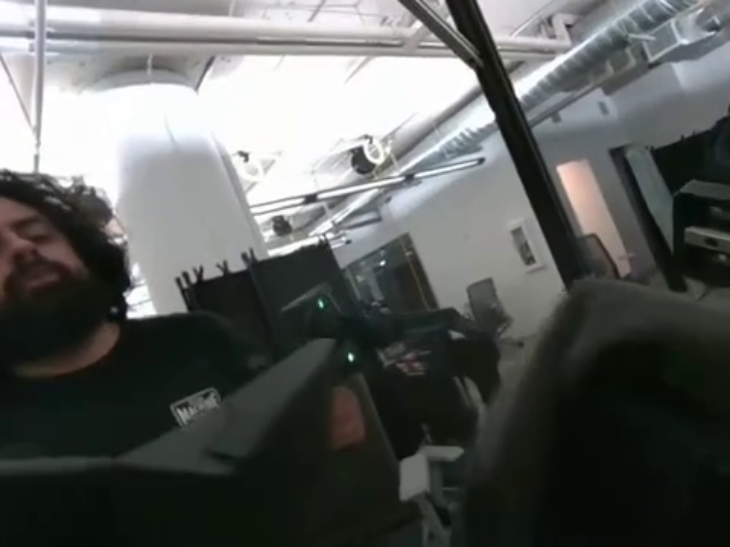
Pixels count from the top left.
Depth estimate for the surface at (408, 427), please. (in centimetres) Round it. 251 cm.
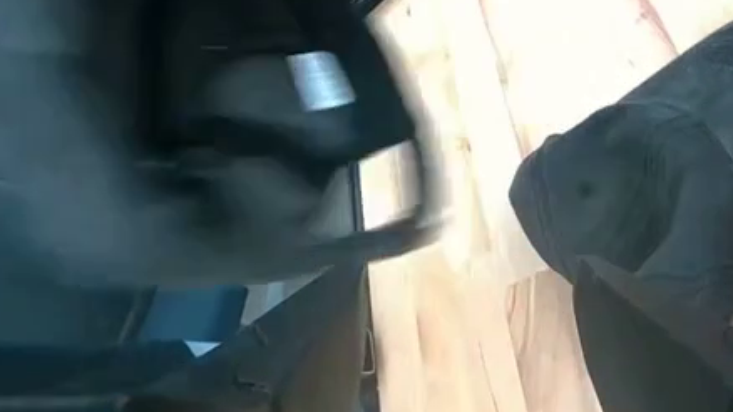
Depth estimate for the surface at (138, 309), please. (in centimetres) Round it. 174 cm.
